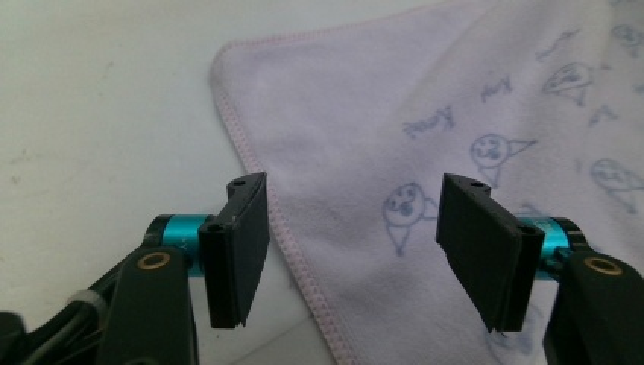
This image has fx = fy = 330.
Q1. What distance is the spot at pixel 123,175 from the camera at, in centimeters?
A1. 12.8 cm

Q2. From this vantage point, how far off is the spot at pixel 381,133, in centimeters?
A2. 15.2 cm

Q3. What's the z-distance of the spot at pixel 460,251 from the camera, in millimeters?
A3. 86 mm

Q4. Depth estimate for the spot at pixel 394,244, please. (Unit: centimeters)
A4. 12.9 cm

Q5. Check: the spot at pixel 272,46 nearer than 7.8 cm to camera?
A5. Nope

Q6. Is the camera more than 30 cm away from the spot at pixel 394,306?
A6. Nope

